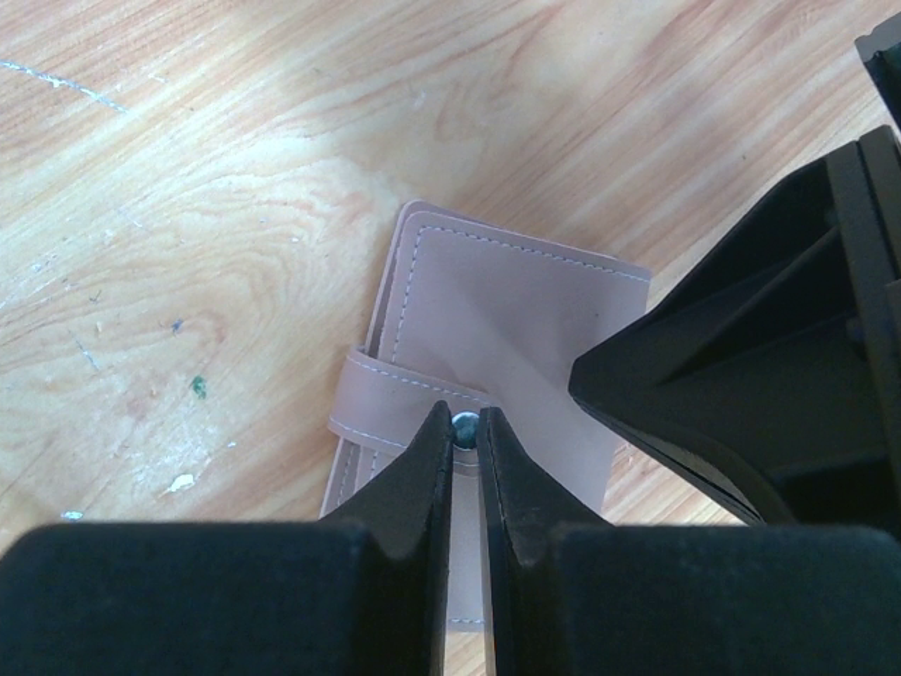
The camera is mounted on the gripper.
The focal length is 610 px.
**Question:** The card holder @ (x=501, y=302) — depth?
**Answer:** About 17.3 cm

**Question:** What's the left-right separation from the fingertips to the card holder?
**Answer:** Right: 0.8 cm

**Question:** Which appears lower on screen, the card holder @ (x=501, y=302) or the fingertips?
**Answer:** The fingertips

